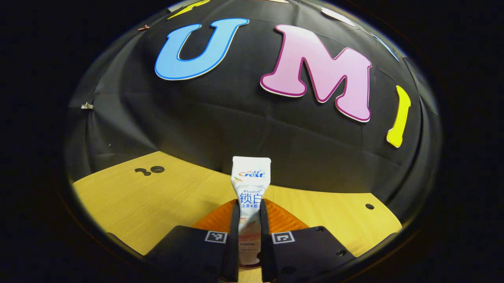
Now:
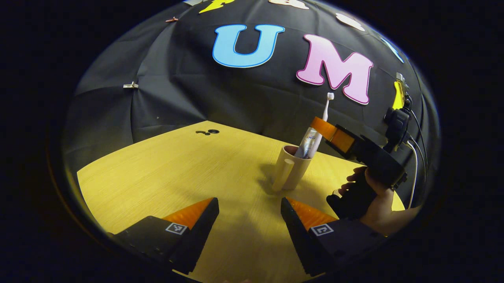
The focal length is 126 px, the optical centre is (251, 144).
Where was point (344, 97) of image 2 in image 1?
[338, 113]
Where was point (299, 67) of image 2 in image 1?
[265, 70]
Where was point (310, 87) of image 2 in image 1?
[283, 101]
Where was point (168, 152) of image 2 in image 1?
[101, 201]
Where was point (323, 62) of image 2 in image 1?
[303, 60]
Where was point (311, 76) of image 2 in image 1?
[285, 83]
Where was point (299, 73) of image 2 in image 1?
[265, 79]
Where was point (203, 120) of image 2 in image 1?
[153, 150]
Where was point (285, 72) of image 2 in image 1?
[244, 81]
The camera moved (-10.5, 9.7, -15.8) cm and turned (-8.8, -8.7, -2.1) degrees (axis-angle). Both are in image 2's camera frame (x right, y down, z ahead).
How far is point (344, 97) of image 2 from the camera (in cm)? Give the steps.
Match in image 1: (338, 113)
Lens distortion: too large to triangulate
Depth by eye ≈ 37.7 cm
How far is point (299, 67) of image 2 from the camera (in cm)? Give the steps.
Match in image 1: (265, 70)
Lens distortion: too large to triangulate
Depth by eye ≈ 38.1 cm
